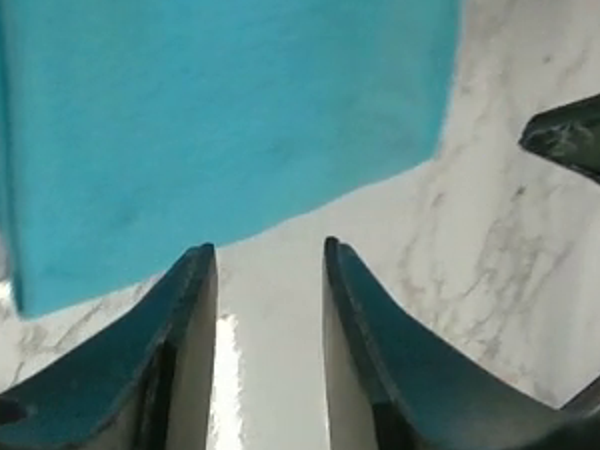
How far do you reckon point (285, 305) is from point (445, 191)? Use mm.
114 mm

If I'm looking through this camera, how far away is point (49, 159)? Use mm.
231 mm

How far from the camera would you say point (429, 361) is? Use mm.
92 mm

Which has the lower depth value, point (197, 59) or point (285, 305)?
Point (197, 59)

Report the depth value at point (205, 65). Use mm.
256 mm

